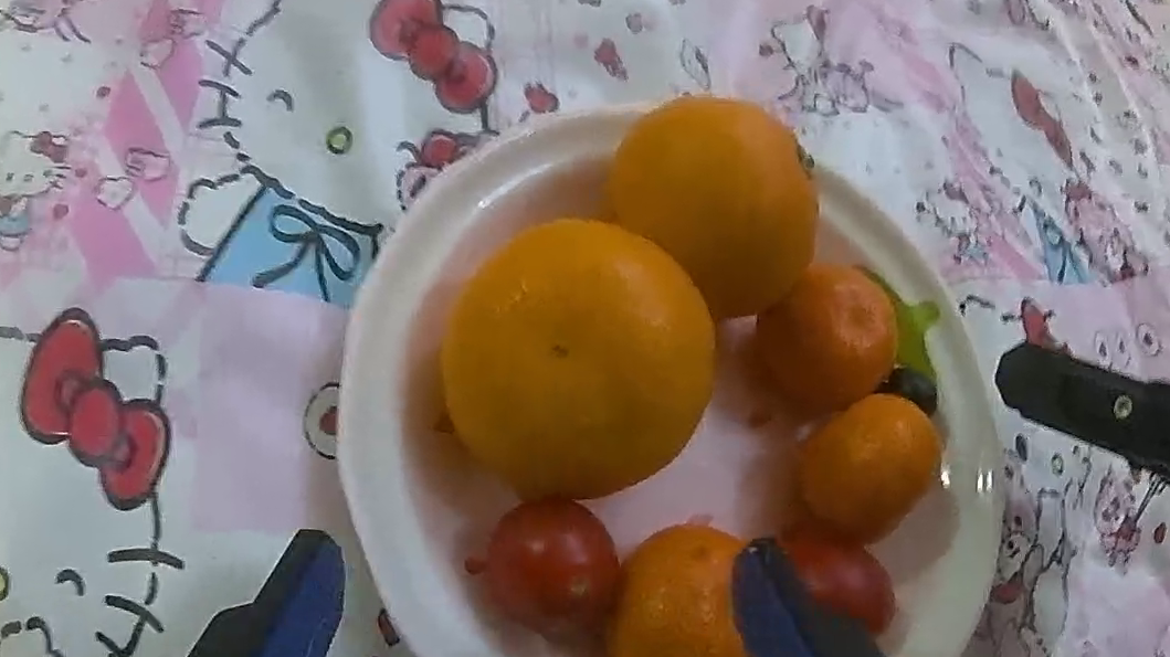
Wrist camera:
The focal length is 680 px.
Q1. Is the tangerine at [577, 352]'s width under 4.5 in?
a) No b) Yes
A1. b

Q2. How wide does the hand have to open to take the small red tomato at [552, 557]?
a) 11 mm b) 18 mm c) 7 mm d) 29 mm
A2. d

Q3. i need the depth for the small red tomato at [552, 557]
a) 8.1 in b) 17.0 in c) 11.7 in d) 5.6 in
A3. d

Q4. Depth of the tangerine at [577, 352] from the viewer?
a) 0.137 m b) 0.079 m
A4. a

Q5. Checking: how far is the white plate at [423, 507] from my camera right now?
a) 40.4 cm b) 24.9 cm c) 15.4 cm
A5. c

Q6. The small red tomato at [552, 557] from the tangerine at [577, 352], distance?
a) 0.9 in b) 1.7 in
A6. b

